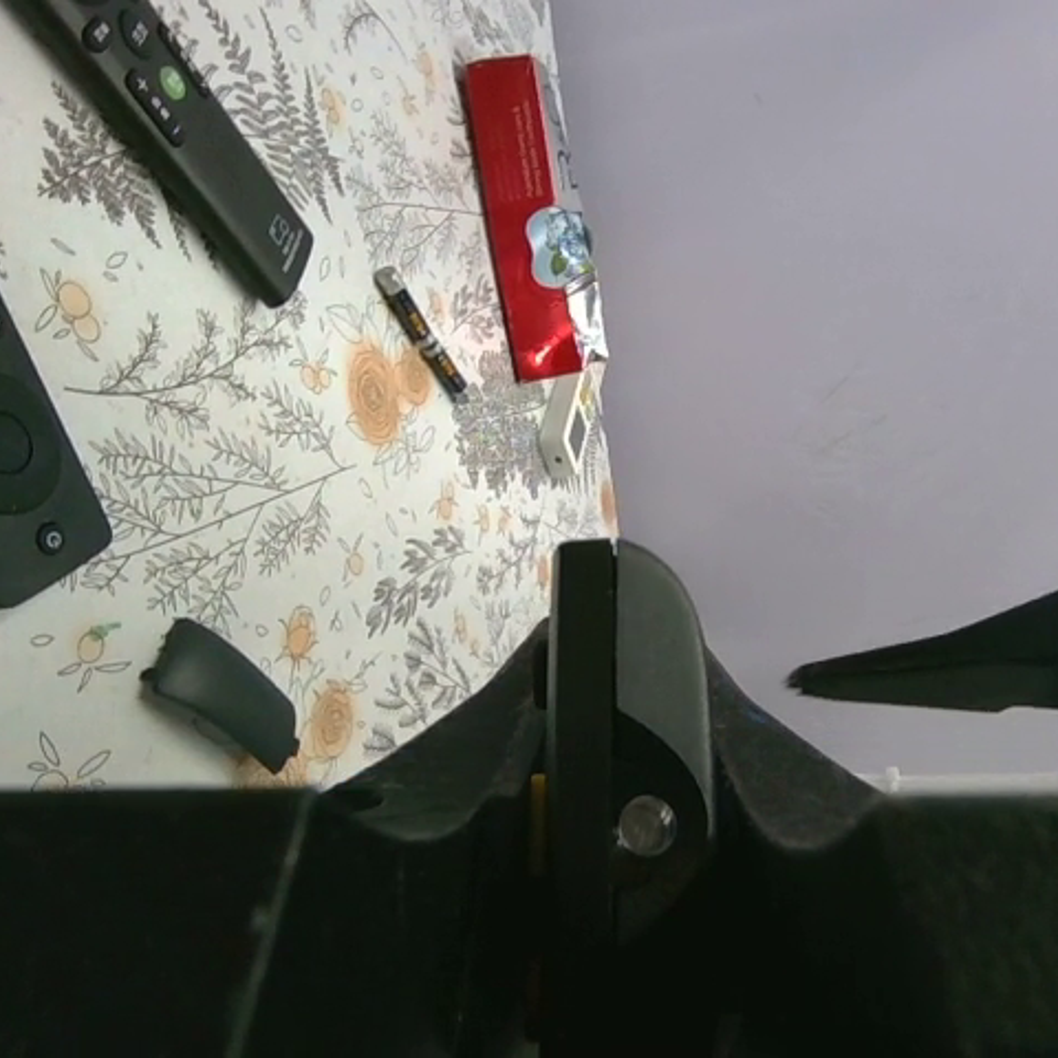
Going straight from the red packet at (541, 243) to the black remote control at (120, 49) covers 30.3 centimeters.
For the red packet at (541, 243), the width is 5.8 centimeters.
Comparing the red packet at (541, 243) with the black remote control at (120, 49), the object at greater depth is the red packet.
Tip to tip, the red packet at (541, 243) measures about 18.2 centimeters.
